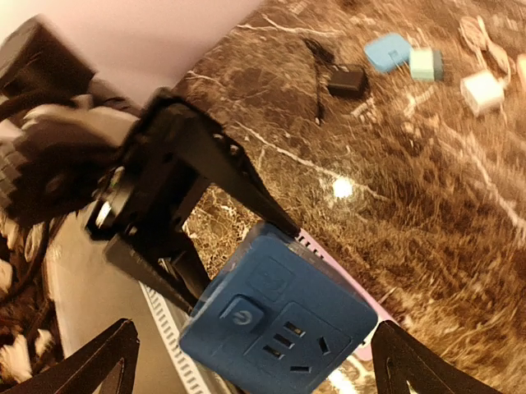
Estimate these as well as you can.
If something is placed just left of the purple power strip in the picture, is it on the side of the purple power strip that faces the plug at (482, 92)?

no

If the plug were mistakenly moved to exactly where the purple power strip is, would it shift to the right or left?

left

Compared with the plug, does the purple power strip have more room between it and the photo's top edge?

yes

Rejecting the object shown lower in the frame, which of the purple power strip or the plug would be chosen?

the plug

